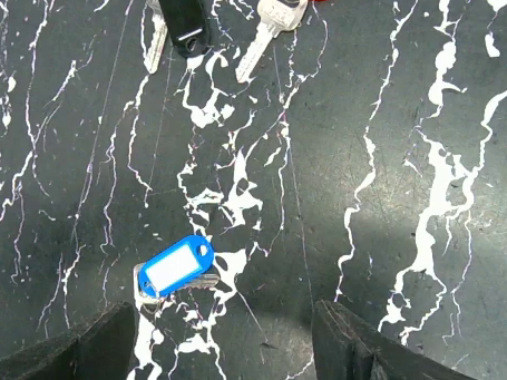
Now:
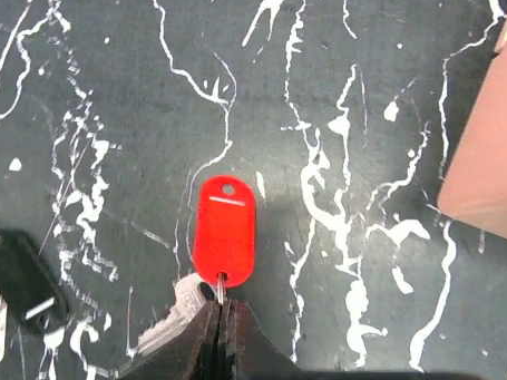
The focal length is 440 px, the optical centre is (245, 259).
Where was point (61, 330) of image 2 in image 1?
[202, 55]
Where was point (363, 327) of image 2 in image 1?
[446, 83]
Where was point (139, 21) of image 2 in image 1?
out of view
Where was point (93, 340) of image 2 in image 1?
[223, 66]
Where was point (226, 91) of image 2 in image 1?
out of view
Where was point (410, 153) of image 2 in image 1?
out of view
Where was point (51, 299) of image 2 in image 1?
[200, 28]
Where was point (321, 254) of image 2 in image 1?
[423, 14]
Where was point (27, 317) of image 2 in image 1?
[179, 39]
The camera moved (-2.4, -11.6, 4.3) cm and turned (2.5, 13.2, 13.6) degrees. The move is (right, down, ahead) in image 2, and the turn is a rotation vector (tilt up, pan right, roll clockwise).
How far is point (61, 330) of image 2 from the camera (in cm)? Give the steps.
Same point in image 1: (202, 55)
Lens distortion: small
With the camera's turn undone = (202, 55) rotated by (-2.5, -13.2, -13.6) degrees = (50, 94)
Parallax in y = 94 - 330 = -236 px
Pixels from centre = 94 - 259 = -165 px
Depth = (focal length · move down - pixels from centre · move ahead) / parallax = (440 · (-11.6) - (-165) · 4.3) / (-236) = (-5104 - (-709.5)) / (-236) = -4394.5 / (-236) = 18.6 cm
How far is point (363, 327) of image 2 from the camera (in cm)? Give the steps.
Same point in image 1: (446, 83)
Lens distortion: small
With the camera's turn undone = (446, 83) rotated by (-2.5, -13.2, -13.6) degrees = (292, 88)
Parallax in y = 88 - 327 = -239 px
Pixels from centre = 88 - 259 = -171 px
Depth = (focal length · move down - pixels from centre · move ahead) / parallax = (440 · (-11.6) - (-171) · 4.3) / (-239) = (-5104 - (-735.3)) / (-239) = -4368.7 / (-239) = 18.3 cm
